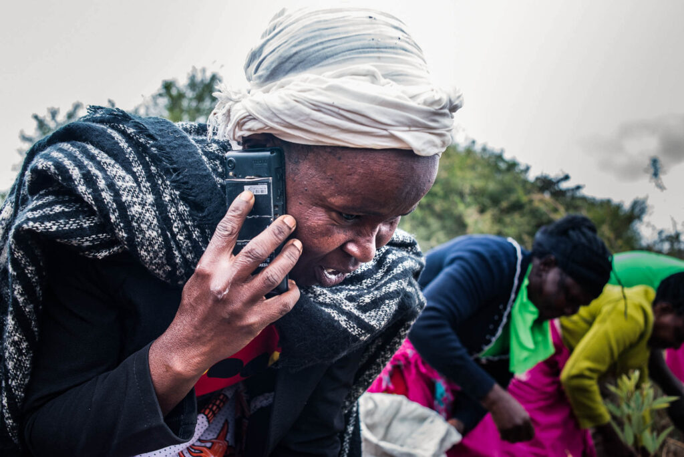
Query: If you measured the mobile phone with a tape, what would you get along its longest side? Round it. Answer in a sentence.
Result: I'd guess 0.15 metres.
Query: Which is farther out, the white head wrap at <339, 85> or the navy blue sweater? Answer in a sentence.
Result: The navy blue sweater is further away.
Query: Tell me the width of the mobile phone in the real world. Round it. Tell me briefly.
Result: 0.06 metres or so.
